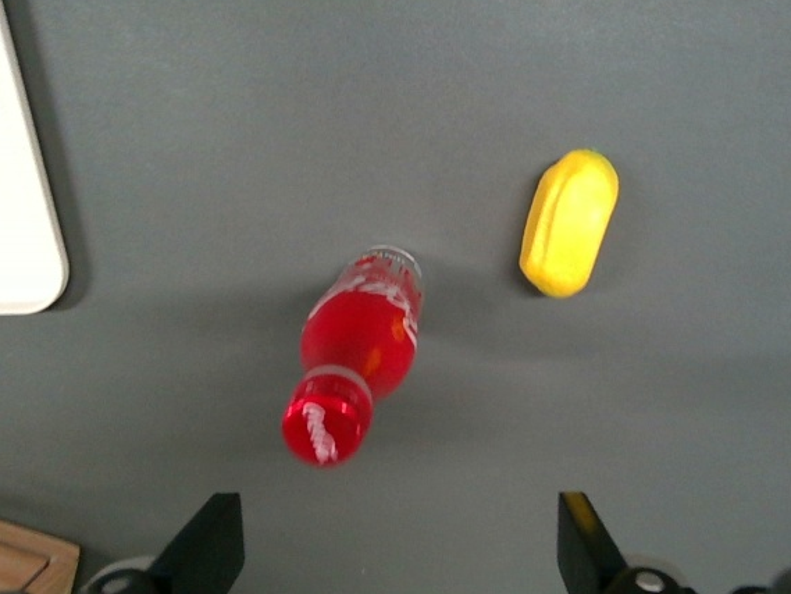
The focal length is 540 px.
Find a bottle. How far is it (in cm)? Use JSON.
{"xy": [360, 328], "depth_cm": 21.3}
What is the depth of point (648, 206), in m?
0.324
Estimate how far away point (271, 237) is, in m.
0.336
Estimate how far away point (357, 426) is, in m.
0.174
